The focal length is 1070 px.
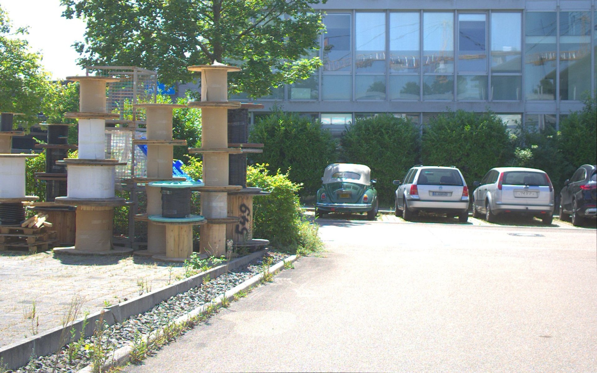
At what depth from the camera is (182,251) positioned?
49.6 feet

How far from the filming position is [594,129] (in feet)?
110

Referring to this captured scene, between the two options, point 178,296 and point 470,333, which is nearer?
point 470,333

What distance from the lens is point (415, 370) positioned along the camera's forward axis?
26.9 ft

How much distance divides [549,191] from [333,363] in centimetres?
2045

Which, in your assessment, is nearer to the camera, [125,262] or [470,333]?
[470,333]

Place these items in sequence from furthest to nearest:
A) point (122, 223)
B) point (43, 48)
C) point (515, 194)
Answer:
point (43, 48) → point (515, 194) → point (122, 223)

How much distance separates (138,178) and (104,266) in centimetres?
264

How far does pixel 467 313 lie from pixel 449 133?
75.5 feet

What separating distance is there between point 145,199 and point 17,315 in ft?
23.3

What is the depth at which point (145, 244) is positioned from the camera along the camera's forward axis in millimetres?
16573

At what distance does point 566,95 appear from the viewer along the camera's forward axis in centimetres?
3747

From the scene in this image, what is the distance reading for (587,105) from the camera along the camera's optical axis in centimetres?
3743

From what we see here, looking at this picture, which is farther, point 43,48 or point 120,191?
point 43,48

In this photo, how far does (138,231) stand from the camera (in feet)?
54.6

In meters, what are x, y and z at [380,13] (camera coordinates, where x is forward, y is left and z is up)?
(37.99, -2.98, 6.01)

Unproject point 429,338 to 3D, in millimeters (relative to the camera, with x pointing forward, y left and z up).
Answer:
(9680, -1211, -1407)

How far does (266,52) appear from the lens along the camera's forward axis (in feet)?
106

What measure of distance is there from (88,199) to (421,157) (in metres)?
20.0

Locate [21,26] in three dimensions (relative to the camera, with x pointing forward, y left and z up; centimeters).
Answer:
(3675, 948, 535)

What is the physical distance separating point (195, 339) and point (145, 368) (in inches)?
50.4

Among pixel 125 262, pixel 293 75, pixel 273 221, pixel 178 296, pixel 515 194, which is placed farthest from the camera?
pixel 293 75

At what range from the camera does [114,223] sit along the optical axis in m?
15.9
